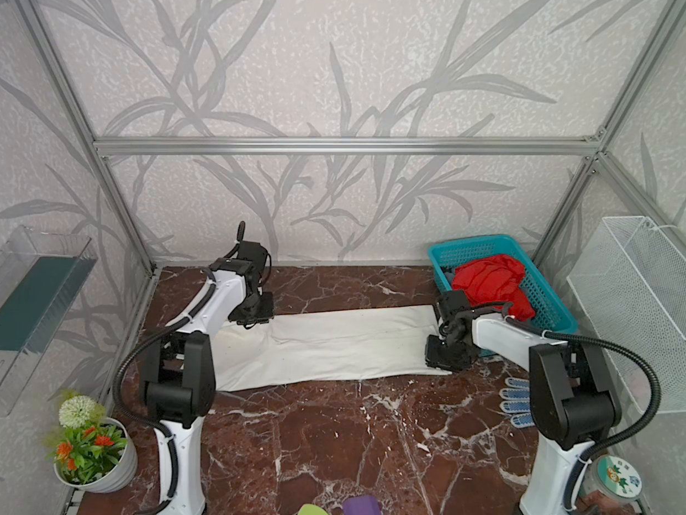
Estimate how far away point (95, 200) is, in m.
1.017
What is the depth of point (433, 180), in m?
1.080
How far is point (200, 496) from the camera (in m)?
0.668
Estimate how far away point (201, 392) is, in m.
0.576
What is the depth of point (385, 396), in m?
0.964
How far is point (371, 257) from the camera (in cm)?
127.2
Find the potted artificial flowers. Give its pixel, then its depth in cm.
(90, 451), 71.5 cm
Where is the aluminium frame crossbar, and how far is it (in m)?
(104, 147), 0.958 m
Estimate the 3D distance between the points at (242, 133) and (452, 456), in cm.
87.4
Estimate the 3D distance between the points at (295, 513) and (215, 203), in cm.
79.3
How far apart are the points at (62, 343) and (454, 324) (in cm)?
83.4
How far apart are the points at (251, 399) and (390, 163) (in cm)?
68.2
